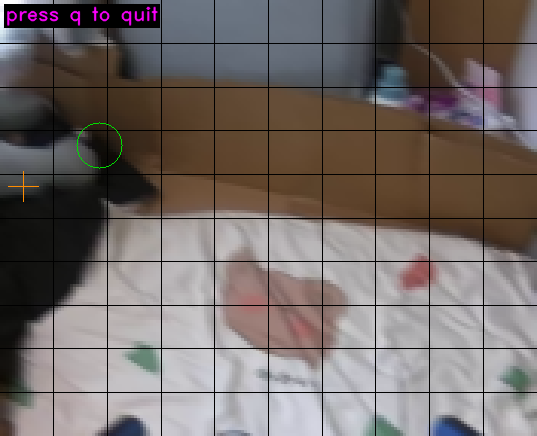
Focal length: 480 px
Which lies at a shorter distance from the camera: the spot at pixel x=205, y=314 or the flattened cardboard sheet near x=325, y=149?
the spot at pixel x=205, y=314

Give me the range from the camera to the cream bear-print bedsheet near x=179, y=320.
65.8 cm

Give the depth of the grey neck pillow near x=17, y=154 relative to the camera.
69.2 cm

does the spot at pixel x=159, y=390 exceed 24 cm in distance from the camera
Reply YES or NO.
YES

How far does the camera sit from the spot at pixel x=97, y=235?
72.5 cm

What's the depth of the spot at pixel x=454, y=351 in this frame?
62.0 cm

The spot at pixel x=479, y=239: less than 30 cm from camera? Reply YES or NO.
NO

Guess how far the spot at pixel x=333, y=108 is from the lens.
73.9 cm

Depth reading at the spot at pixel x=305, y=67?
76.7 cm

